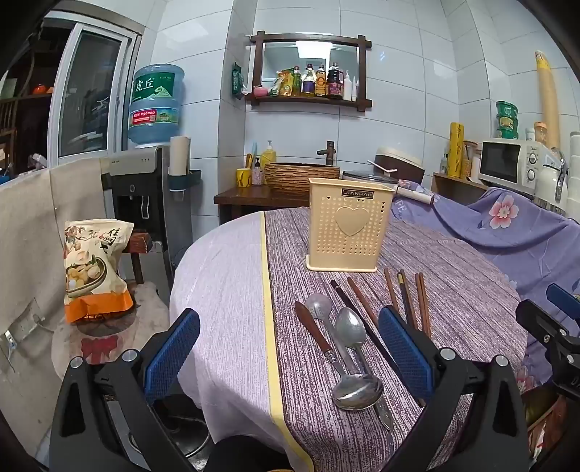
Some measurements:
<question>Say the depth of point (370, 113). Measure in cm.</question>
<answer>Estimated at 115.6 cm.</answer>
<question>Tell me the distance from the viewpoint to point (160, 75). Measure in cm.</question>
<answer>Estimated at 63.0 cm.</answer>
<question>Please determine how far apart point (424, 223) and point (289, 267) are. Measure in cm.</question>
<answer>I'd say 74.6 cm.</answer>
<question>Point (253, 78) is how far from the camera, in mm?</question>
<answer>That's 1120 mm.</answer>
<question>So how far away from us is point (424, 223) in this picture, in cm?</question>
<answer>About 83.9 cm.</answer>
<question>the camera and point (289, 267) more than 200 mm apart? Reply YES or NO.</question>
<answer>YES</answer>
